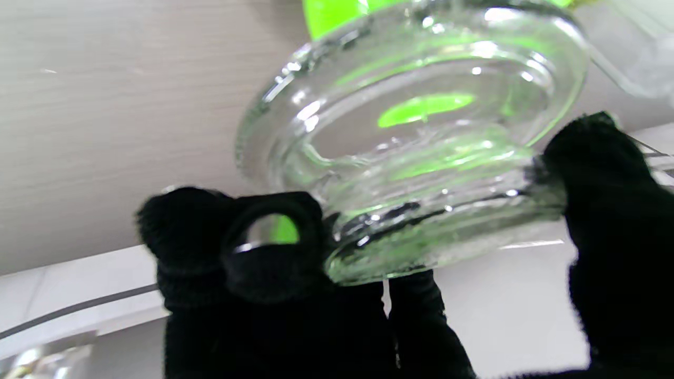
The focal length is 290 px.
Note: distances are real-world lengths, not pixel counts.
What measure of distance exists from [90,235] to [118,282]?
7.8 centimetres

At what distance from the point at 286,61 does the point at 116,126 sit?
0.482 ft

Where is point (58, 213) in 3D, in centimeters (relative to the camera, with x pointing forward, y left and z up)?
(28.9, 29.1, -2.7)

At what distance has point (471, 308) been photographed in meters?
0.374

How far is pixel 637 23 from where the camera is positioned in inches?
12.33

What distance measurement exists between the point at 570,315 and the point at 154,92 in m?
0.519

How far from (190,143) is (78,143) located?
0.271 feet

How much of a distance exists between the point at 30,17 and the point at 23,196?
0.188 metres

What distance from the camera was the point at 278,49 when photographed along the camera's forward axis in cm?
21.9

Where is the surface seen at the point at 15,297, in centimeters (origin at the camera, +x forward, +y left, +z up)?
(35.4, 41.5, -13.9)

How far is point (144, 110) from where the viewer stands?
0.227 metres

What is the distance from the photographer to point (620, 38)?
0.327 metres

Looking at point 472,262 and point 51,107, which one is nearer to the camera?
point 51,107

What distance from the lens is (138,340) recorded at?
0.334 m

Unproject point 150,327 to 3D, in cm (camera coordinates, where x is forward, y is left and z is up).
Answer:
(34.3, 23.3, -16.9)

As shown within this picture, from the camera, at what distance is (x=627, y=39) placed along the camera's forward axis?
1.093ft

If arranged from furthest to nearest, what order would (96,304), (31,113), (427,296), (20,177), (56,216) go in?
(96,304)
(56,216)
(20,177)
(31,113)
(427,296)

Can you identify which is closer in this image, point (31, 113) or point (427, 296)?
point (427, 296)

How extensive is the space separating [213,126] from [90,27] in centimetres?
10.7

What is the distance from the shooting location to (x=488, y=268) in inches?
15.96

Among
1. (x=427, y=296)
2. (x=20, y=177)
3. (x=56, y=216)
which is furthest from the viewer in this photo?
(x=56, y=216)

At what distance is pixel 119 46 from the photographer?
182 millimetres

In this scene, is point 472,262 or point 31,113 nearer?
point 31,113
